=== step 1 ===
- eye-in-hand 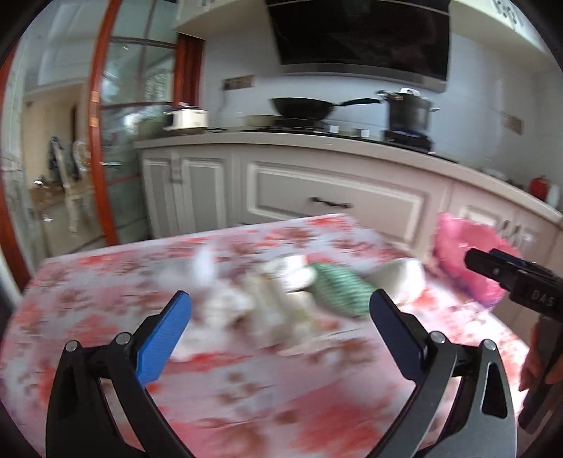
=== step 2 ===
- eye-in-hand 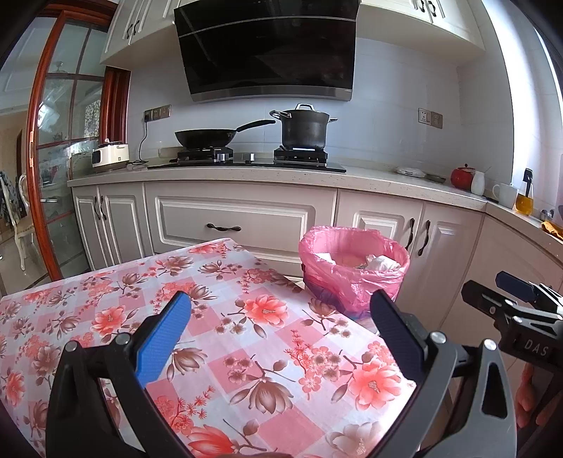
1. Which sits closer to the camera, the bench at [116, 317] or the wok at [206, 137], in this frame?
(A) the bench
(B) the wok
(A) the bench
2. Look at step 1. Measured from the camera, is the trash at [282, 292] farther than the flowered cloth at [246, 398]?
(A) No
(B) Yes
(B) Yes
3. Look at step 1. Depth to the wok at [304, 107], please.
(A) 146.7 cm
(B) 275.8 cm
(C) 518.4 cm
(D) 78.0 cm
(D) 78.0 cm
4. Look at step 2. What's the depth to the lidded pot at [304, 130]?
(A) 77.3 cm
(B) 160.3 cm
(A) 77.3 cm
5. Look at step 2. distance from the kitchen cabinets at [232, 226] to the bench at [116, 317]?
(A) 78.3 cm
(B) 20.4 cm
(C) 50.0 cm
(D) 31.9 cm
(C) 50.0 cm
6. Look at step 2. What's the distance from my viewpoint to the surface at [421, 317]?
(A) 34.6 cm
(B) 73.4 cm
(B) 73.4 cm
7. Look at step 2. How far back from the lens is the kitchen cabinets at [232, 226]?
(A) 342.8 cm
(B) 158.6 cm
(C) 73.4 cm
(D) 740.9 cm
(C) 73.4 cm
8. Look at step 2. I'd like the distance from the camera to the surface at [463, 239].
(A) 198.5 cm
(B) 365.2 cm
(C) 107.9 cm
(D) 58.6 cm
(D) 58.6 cm
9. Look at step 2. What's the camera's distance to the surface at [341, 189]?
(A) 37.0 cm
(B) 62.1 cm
(B) 62.1 cm
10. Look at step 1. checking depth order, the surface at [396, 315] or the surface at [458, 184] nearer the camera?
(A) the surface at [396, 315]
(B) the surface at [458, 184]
(A) the surface at [396, 315]
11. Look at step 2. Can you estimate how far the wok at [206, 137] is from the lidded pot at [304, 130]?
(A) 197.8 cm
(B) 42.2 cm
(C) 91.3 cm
(B) 42.2 cm
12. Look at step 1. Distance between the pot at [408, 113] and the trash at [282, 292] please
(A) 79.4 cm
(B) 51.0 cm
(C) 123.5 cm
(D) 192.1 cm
(A) 79.4 cm
